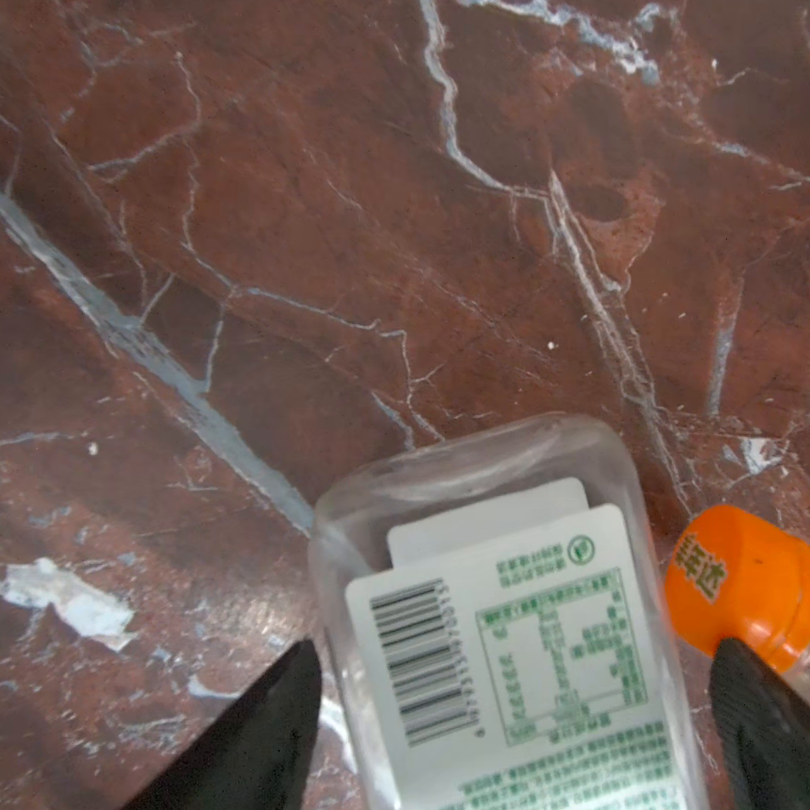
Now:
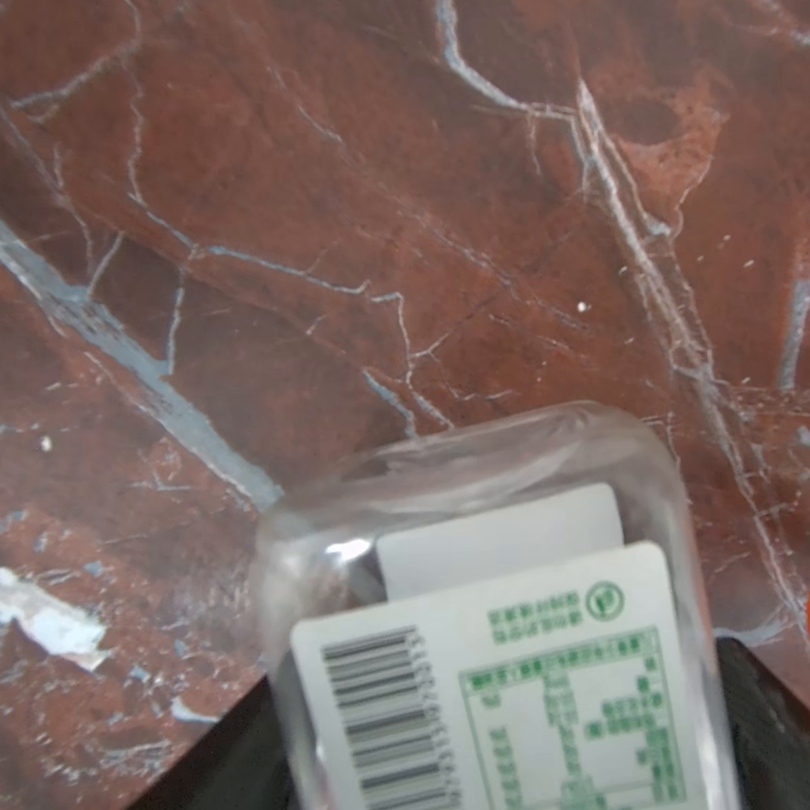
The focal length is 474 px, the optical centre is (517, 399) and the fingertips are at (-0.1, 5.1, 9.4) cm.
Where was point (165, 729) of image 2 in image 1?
[181, 705]
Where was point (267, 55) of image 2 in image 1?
[303, 139]
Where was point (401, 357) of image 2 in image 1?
[403, 382]
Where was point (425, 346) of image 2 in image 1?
[423, 374]
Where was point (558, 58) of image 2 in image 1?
[535, 153]
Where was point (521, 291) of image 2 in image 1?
[502, 332]
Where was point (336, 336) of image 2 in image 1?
[350, 364]
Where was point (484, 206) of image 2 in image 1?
[474, 263]
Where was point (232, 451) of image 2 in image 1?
[256, 458]
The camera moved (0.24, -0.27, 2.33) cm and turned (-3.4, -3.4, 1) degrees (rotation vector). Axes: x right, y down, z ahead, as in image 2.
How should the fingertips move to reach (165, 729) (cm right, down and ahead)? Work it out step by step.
Match in image 1: (181, 705)
Lens distortion: small
Corrected for the turn = (181, 705) rotated by (3.4, 3.4, -1) degrees = (237, 661)
Shift in x = 237 − 165 = 72 px
Pixels from centre = 237 − 517 = -280 px
Depth = (focal length × move right − pixels from centre × move ahead) / shift = (474 × 0.24 − (-280) × 2.33) / 72 = (113.76 − (-652.4)) / 72 = 766.16 / 72 = 10.6 cm
Right of the camera ≈ -7.9 cm
Down from the camera ≈ 6.9 cm
From the fingertips = (right, down, depth) − fingertips = (-7.9, 6.9, 10.6) − (-0.1, 5.1, 9.4) = (-7.8, 1.8, 1.2) cm
Between the fingers? no
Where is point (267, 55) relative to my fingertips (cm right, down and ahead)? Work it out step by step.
Match in image 1: (303, 139)
Lens distortion: small
Corrected for the turn = (303, 139) rotated by (3.4, 3.4, -1) degrees = (325, 112)
Shift in x = 325 − 267 = 58 px
Pixels from centre = 325 − 517 = -192 px
Depth = (focal length × move right − pixels from centre × move ahead) / shift = (474 × 0.24 − (-192) × 2.33) / 58 = (113.76 − (-447.36)) / 58 = 561.12 / 58 = 9.7 cm
Right of the camera ≈ -5.1 cm
Down from the camera ≈ -6.6 cm
From the fingertips = (right, down, depth) − fingertips = (-5.1, -6.6, 9.7) − (-0.1, 5.1, 9.4) = (-5.0, -11.7, 0.3) cm
Between the fingers? no
